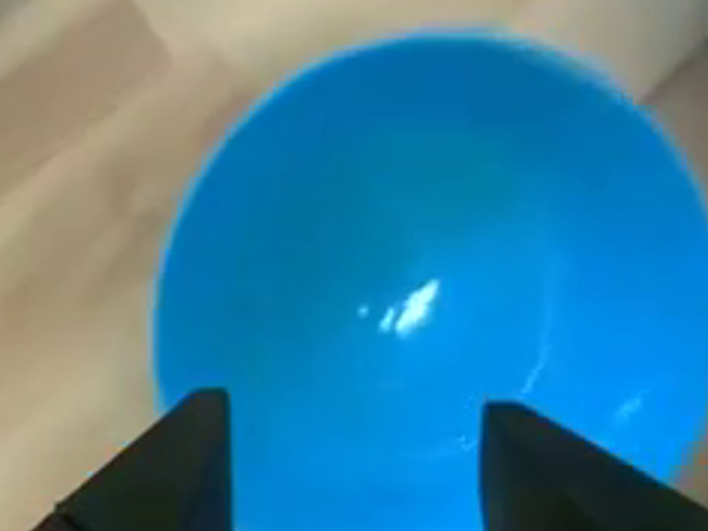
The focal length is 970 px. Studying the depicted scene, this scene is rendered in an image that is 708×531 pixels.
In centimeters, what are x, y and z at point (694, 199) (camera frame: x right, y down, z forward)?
(7.2, -1.4, 21.2)

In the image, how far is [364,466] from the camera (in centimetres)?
24.7

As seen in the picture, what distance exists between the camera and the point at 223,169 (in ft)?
0.656

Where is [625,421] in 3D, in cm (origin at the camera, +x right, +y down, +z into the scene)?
(6.3, 3.6, 23.1)

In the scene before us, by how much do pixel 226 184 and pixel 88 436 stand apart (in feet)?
0.263

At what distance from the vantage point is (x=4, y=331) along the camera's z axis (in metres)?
0.233

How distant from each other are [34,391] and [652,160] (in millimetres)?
155

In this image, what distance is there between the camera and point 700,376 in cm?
21.6

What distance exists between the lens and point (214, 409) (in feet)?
0.330

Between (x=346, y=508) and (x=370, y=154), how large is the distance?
85 mm

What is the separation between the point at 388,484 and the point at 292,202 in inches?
3.05

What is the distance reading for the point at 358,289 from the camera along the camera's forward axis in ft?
0.801

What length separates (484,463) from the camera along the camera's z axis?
104 millimetres

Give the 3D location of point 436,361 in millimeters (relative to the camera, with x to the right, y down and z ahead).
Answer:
(21, 25, 252)

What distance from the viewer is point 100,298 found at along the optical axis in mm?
237

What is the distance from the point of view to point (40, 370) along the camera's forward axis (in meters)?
0.235

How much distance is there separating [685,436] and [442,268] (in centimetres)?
7.0

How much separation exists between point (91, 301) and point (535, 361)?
0.114 m
